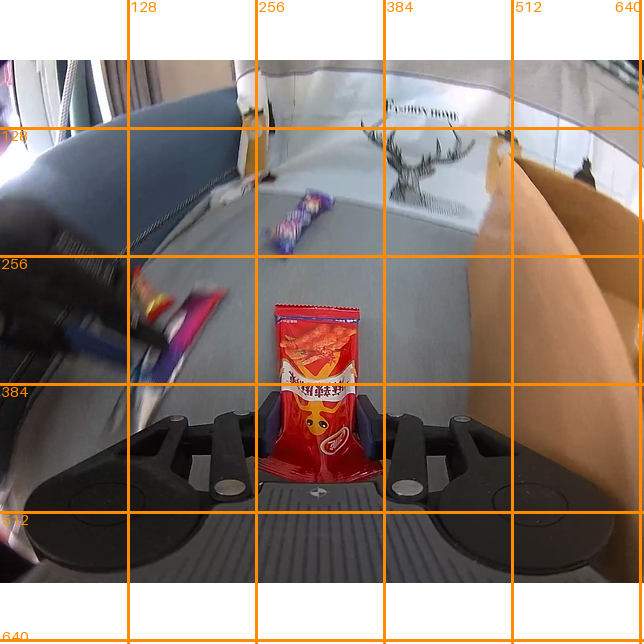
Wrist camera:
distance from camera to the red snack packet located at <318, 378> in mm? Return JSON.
{"result_mm": 136}

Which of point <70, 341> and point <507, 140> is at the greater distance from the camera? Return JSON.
{"result": "point <507, 140>"}

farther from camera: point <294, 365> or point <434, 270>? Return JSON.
{"result": "point <434, 270>"}

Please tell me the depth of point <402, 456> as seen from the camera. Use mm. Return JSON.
{"result_mm": 70}

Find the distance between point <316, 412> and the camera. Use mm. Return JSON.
{"result_mm": 129}

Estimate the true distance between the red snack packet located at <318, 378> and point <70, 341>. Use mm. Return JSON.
{"result_mm": 162}

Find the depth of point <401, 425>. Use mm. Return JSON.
{"result_mm": 87}

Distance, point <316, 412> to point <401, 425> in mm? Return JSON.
{"result_mm": 50}

